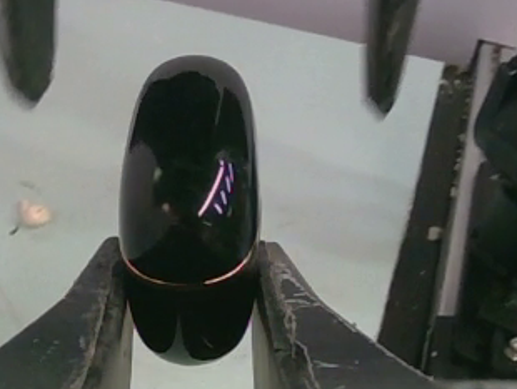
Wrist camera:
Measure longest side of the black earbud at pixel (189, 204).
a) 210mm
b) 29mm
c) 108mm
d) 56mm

d

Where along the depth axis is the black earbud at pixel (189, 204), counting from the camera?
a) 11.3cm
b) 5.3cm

a

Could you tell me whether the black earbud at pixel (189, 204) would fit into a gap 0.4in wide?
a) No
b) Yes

a

